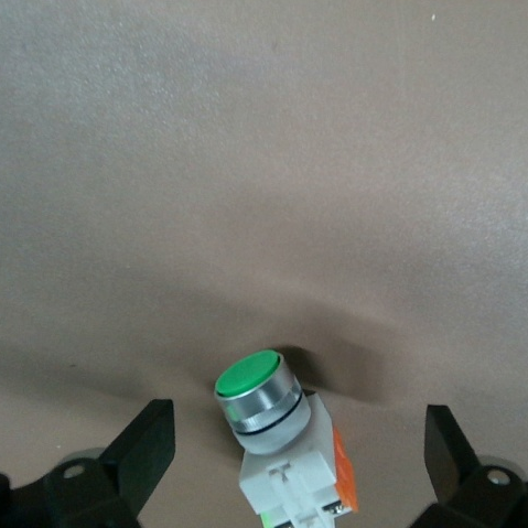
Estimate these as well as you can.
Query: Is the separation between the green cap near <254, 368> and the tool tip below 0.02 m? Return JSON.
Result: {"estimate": false}
